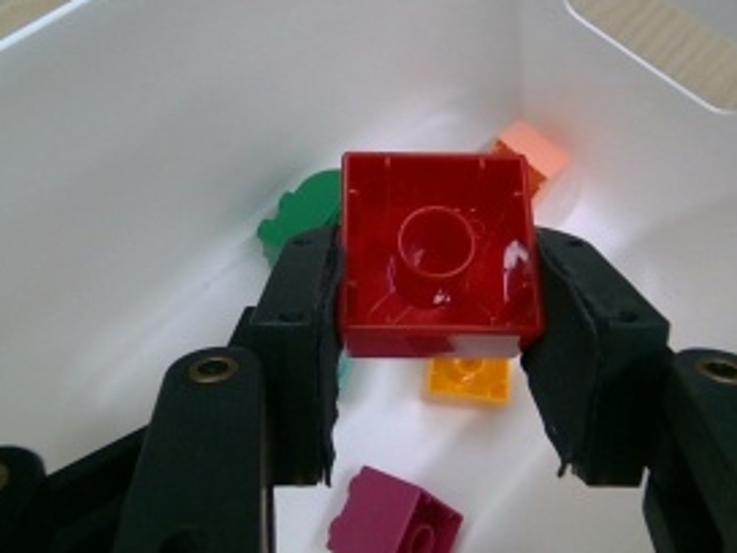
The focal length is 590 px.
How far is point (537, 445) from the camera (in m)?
0.238
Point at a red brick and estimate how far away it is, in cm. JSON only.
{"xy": [434, 253], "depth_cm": 10.0}
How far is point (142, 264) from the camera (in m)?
0.219
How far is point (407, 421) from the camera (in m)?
0.241
